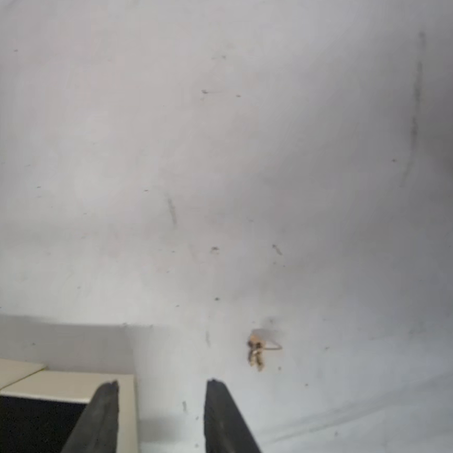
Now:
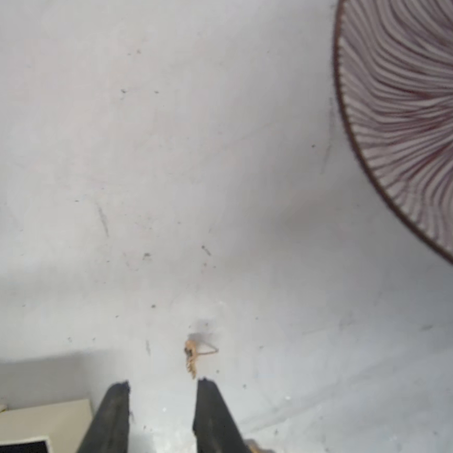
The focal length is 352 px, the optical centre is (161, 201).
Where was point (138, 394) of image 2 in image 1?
[193, 384]
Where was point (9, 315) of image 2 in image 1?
[63, 295]
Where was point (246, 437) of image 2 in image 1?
[304, 435]
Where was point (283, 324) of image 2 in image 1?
[350, 327]
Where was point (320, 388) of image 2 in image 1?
[385, 393]
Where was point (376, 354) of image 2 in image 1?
[445, 364]
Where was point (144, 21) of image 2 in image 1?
[231, 30]
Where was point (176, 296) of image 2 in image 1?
[241, 291]
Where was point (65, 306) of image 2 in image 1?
[124, 291]
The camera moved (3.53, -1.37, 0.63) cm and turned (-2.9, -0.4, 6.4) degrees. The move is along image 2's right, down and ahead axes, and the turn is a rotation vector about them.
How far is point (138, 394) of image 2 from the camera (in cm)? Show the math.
Match in image 1: (193, 384)
Lens distortion: small, but non-square pixels can throw off triangulation
Depth by eye ~ 16.4 cm
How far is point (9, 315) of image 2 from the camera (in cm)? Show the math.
Match in image 1: (63, 295)
Lens distortion: small, but non-square pixels can throw off triangulation
Depth by eye ~ 19.5 cm
